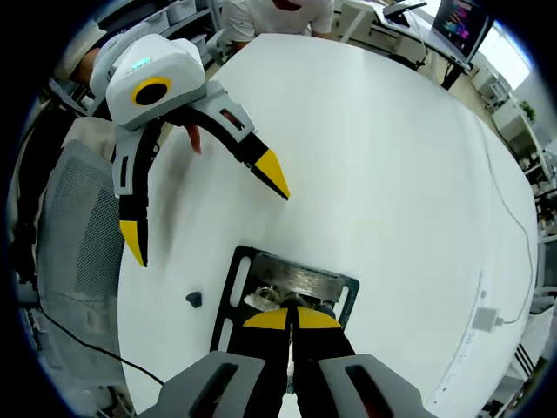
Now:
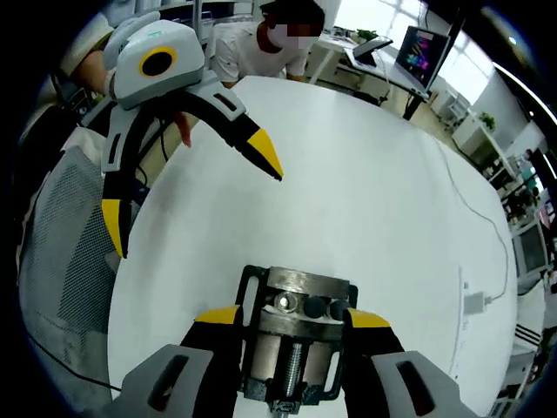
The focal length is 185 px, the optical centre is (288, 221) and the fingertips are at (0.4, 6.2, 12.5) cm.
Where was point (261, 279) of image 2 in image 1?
[252, 262]
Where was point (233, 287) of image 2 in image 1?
[226, 266]
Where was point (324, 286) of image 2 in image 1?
[312, 285]
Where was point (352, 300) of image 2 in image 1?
[351, 296]
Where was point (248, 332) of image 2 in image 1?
[235, 313]
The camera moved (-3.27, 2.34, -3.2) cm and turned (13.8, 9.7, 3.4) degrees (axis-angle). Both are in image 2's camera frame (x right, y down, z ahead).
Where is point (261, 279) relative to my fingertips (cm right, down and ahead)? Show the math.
In image 1: (252, 262)
Lens distortion: small
Corrected for the turn = (252, 262) rotated by (-13.8, -9.7, -3.4) degrees = (217, 320)
Disparity in x = 217 - 261 = -44 px
Pixels from centre = 217 - 288 = -71 px
Depth = (focal length * move right - pixels from centre * move ahead) / disparity = (185 * (-3.27) - (-71) * (-3.2)) / (-44) = (-604.95 - 227.2) / (-44) = -832.15 / (-44) = 18.9 cm
Right of the camera ≈ -2.9 cm
Down from the camera ≈ 6.2 cm
From the fingertips = (right, down, depth) - fingertips = (-2.9, 6.2, 18.9) - (0.4, 6.2, 12.5) = (-3.3, 0.0, 6.4) cm
Would closing now pinch that exact spot? no
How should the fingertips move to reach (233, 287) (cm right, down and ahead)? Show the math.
In image 1: (226, 266)
Lens distortion: small
Corrected for the turn = (226, 266) rotated by (-13.8, -9.7, -3.4) degrees = (185, 329)
Disparity in x = 185 - 233 = -48 px
Pixels from centre = 185 - 288 = -103 px
Depth = (focal length * move right - pixels from centre * move ahead) / disparity = (185 * (-3.27) - (-103) * (-3.2)) / (-48) = (-604.95 - 329.6) / (-48) = -934.55 / (-48) = 19.5 cm
Right of the camera ≈ -6.2 cm
Down from the camera ≈ 7.5 cm
From the fingertips = (right, down, depth) - fingertips = (-6.2, 7.5, 19.5) - (0.4, 6.2, 12.5) = (-6.6, 1.3, 7.0) cm
Would closing now pinch that exact spot? no
